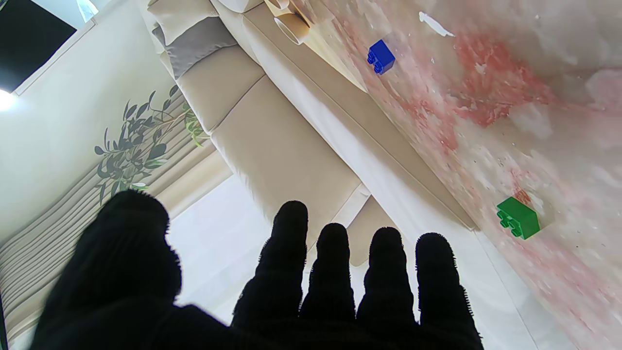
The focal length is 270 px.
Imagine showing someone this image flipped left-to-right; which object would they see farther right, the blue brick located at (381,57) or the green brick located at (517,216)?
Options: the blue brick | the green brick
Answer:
the blue brick
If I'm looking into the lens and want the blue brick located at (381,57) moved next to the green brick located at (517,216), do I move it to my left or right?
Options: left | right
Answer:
left
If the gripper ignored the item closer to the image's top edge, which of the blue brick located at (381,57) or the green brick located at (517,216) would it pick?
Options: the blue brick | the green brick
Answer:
the green brick
